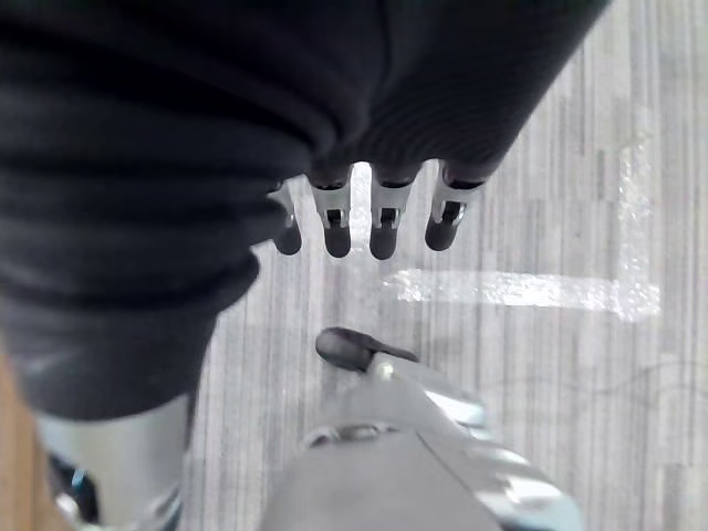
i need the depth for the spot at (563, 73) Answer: That's 585 millimeters.
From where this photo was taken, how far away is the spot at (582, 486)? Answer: Estimated at 622 millimeters.
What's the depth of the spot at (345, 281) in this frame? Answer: 629 millimeters, roughly.
